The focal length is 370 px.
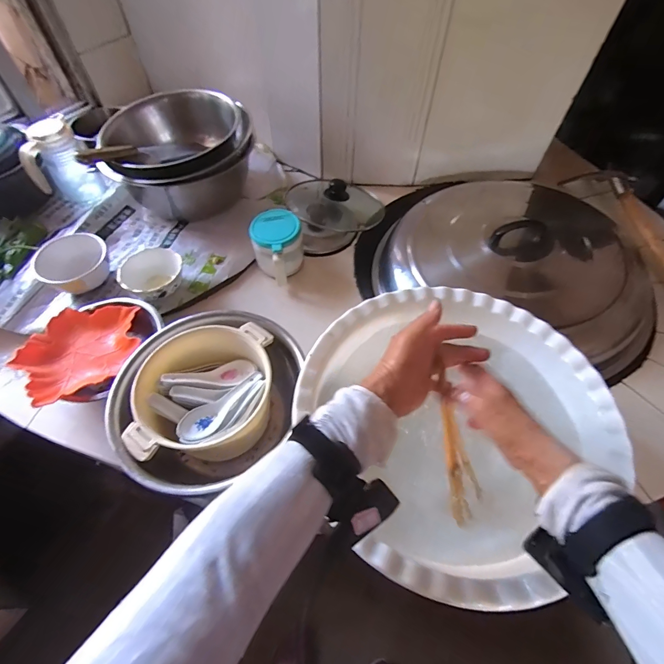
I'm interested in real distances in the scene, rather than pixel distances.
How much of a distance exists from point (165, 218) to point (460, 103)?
682 mm

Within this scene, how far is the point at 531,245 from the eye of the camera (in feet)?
2.243

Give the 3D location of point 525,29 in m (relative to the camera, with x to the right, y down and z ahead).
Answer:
(0.349, -0.546, 0.666)

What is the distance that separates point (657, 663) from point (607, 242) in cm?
63.1

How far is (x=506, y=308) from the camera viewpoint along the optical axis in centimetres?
52.9

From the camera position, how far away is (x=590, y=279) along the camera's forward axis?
0.642 meters

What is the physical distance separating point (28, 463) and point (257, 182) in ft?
3.231

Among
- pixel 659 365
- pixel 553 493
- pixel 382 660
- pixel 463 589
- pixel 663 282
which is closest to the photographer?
pixel 553 493

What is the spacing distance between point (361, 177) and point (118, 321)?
2.093ft

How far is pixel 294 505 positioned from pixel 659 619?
237mm

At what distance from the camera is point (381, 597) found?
1.020 metres

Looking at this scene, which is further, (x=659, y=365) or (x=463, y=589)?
(x=659, y=365)

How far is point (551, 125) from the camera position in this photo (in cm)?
80.6

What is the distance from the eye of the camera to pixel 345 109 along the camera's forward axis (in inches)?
30.90

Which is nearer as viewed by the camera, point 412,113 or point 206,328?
point 206,328

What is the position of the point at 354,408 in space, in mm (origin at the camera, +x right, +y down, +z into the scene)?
(20, 67, 321)

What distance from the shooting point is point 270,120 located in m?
0.941

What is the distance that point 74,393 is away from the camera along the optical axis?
0.535 meters

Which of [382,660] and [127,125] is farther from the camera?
[382,660]

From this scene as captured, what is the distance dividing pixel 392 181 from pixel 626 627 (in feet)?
2.903

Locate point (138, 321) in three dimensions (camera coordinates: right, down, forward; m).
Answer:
(-0.336, -0.019, 0.642)

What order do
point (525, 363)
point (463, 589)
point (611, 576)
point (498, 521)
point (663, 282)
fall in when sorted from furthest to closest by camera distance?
1. point (663, 282)
2. point (525, 363)
3. point (498, 521)
4. point (463, 589)
5. point (611, 576)

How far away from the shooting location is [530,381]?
20.39 inches
